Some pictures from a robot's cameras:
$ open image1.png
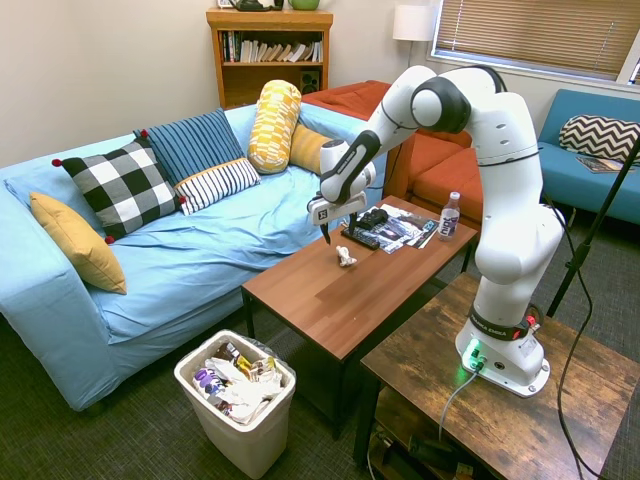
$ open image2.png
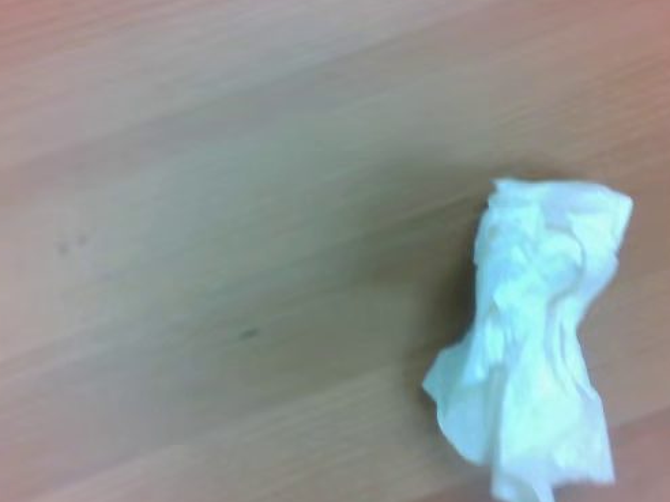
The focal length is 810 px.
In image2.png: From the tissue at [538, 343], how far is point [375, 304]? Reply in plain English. Close to 50 millimeters.
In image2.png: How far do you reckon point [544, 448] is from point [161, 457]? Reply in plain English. Roughly 109 millimeters in a straight line.
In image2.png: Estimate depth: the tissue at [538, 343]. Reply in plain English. About 224 millimeters from the camera.
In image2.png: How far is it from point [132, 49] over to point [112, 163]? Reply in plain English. ~33 millimeters
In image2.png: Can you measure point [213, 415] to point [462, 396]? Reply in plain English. Best guess: 73 millimeters.
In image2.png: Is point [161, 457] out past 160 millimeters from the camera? yes
